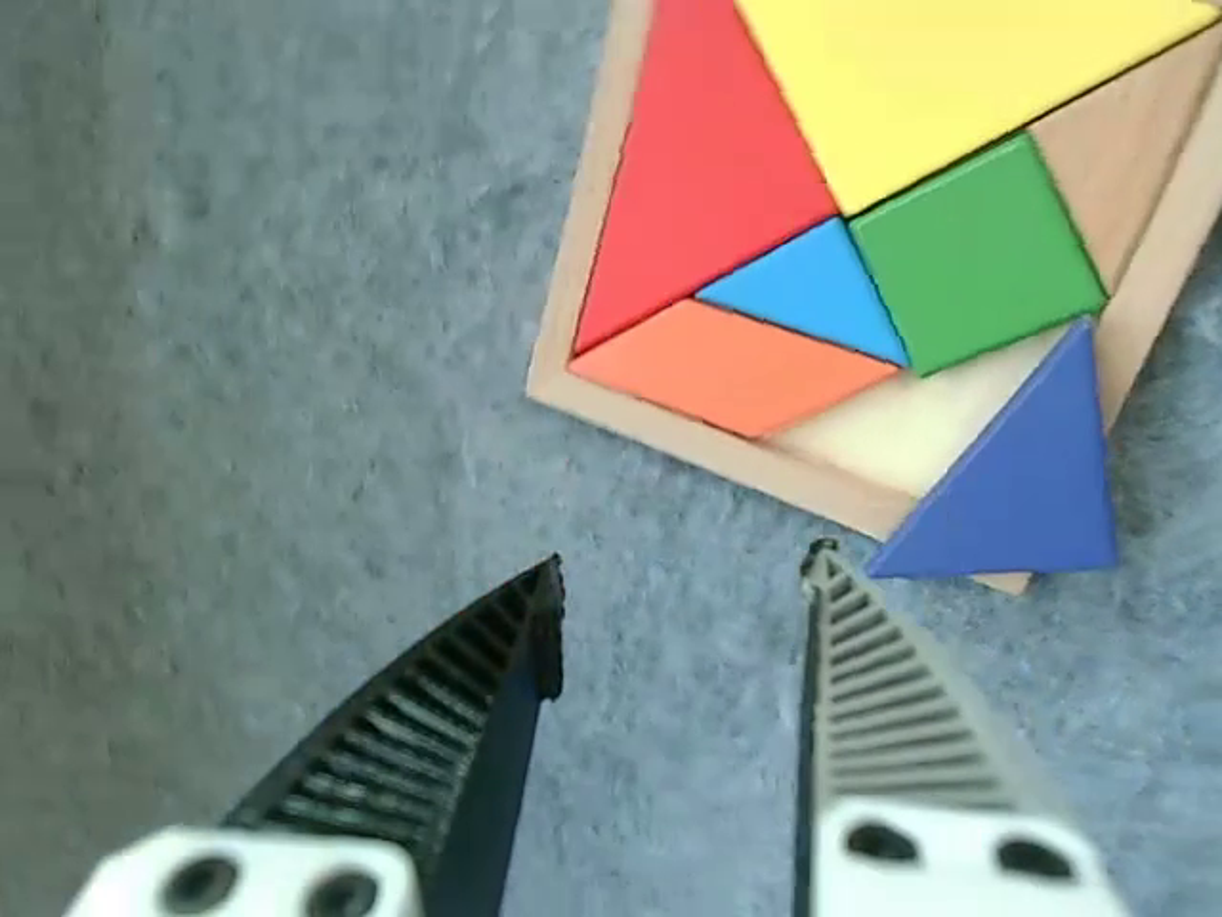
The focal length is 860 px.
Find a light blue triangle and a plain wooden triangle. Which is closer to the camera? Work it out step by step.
Light blue triangle: at (812, 287), depth ≈ 17.9 cm
Plain wooden triangle: at (1110, 148), depth ≈ 15.3 cm
Comparison: 15.3 < 17.9
Answer: plain wooden triangle
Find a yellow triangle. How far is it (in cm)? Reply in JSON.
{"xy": [898, 86], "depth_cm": 16.4}
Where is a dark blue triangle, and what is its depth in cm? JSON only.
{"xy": [1024, 497], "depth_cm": 16.8}
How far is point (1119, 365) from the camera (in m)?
0.162
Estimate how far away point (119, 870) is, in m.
0.071
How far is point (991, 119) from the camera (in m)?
0.159
